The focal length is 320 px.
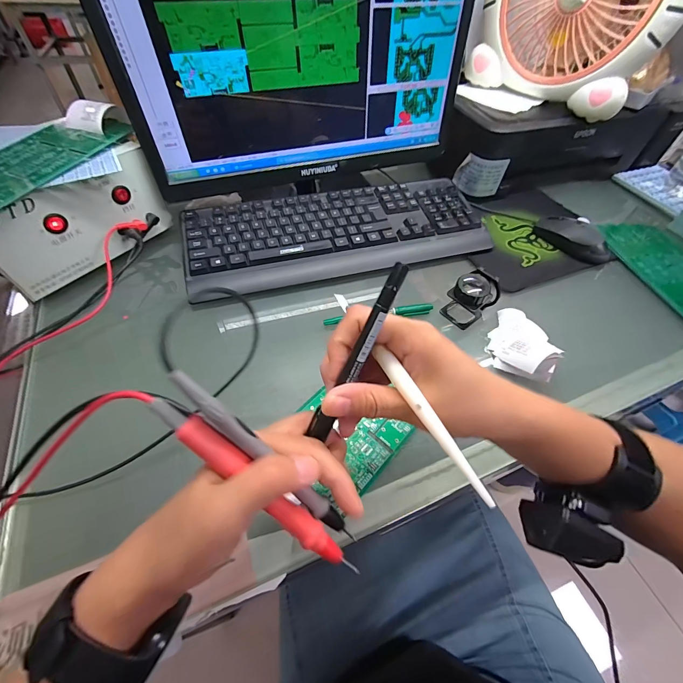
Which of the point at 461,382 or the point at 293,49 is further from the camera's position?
the point at 293,49

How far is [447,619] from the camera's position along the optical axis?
1.356ft

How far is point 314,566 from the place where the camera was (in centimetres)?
44.5

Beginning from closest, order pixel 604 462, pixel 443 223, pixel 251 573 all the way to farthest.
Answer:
pixel 604 462 < pixel 251 573 < pixel 443 223

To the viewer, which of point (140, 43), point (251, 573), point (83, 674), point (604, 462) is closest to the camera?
point (83, 674)

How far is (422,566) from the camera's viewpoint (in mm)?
451

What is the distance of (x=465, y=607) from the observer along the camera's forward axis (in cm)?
42.0

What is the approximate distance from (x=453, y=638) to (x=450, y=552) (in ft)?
0.301

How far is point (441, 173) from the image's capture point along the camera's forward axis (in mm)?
637

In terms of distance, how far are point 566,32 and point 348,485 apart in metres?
0.671

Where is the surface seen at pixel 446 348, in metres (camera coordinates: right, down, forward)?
(0.061, 0.004, 0.186)

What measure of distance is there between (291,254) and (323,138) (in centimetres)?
53.8

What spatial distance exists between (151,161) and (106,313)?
208 millimetres

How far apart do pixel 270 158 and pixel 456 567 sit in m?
0.628

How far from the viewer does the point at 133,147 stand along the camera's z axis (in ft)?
1.307

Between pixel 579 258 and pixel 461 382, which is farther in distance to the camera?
pixel 579 258

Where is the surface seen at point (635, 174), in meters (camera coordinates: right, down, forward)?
(0.594, -0.337, 0.651)

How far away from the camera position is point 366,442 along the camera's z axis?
312 millimetres

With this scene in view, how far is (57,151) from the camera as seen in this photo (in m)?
0.367

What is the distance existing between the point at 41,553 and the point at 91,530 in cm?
3.2

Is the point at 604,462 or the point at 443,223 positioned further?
the point at 443,223

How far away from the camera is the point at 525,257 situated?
49.5 centimetres

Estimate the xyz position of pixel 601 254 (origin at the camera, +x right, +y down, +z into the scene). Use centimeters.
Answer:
(39.1, -13.1, 48.5)
